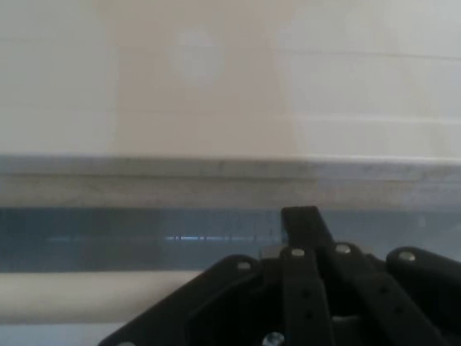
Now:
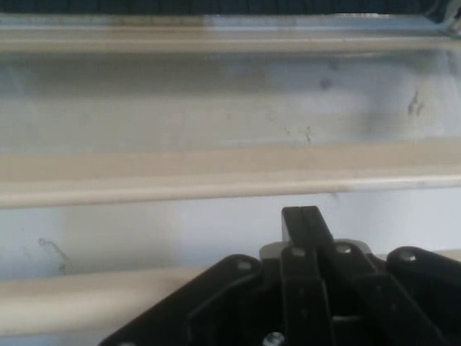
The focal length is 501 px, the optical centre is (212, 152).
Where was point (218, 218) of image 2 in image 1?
out of view
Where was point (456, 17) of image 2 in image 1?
hidden
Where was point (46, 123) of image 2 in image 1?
out of view
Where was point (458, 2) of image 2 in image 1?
hidden
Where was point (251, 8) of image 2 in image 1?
hidden
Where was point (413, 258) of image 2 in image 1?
on the gripper
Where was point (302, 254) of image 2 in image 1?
on the gripper
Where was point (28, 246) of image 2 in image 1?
out of view
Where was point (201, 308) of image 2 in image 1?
on the gripper
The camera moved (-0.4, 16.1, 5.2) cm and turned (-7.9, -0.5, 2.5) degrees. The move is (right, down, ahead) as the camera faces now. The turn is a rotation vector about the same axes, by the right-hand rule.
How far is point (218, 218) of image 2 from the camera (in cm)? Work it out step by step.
Same point in image 1: out of view, so can't triangulate
Estimated depth ≈ 38.8 cm
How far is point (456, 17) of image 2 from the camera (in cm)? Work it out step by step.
Same point in image 1: hidden, so can't triangulate
Estimated depth ≈ 41.2 cm
